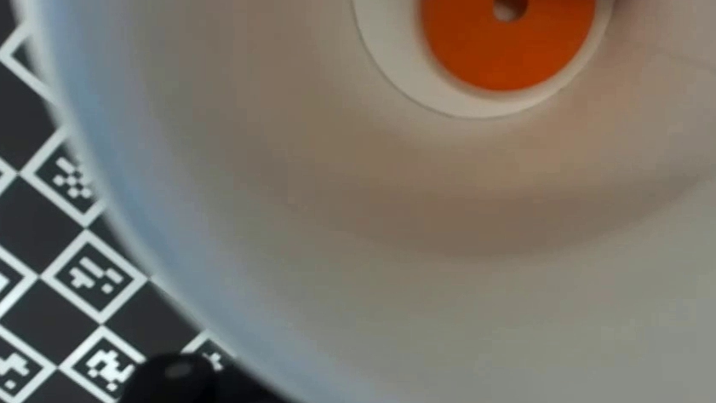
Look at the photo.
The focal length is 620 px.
1. Is the spot at x=685, y=120 in excess of 4.4 centimetres from the lens?
Yes
2. How far from the camera would you say the spot at x=234, y=380 is? I need it in centimeters. Write numbers in words.
Eleven centimetres
3. Is the spot at x=53, y=245 at less than 30 centimetres from the camera?
Yes
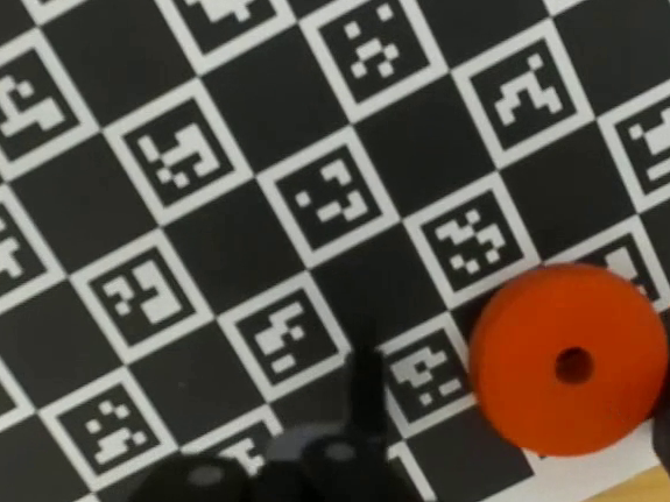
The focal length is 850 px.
4. Is the spot at x=616, y=297 in excess of 20 centimetres from the lens?
No
5. How far from the camera would you say the spot at x=298, y=44 is? I need it in centimeters. Write numbers in words.
Fifteen centimetres
6. Is the spot at x=633, y=290 at less than 27 centimetres from the camera?
Yes
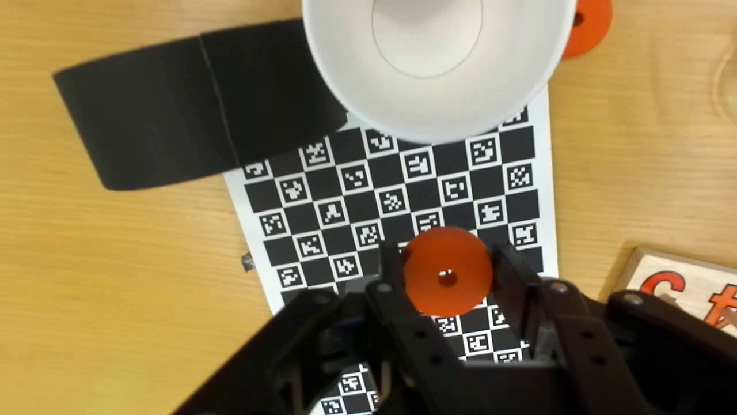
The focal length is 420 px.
7. Is the spot at x=425, y=64 in excess of 13 centimetres from the lens?
Yes
8. How far from the camera would you say the spot at x=680, y=56 is? I need it in centimeters. Write numbers in words.
Twenty-three centimetres
9. Is the spot at x=247, y=51 at less than 33 centimetres from the camera?
Yes
